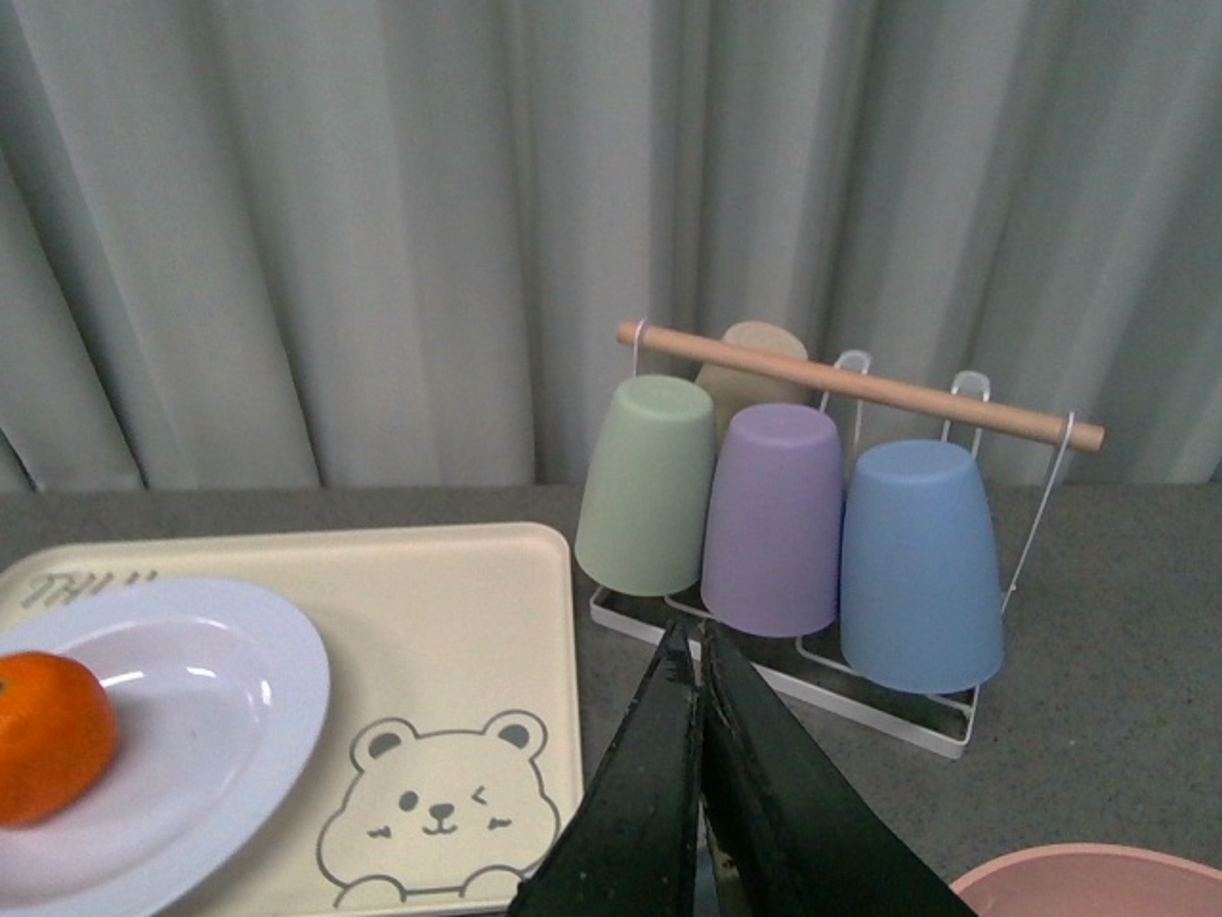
Suppose the blue cup at x=921, y=562 and a cup placed at the exact middle of the image trade positions. Which way does the cup travel, left or right?
right

If the photo were rotated 90 degrees clockwise, would the blue cup at x=921, y=562 appear above or below the green cup at x=648, y=488?
below

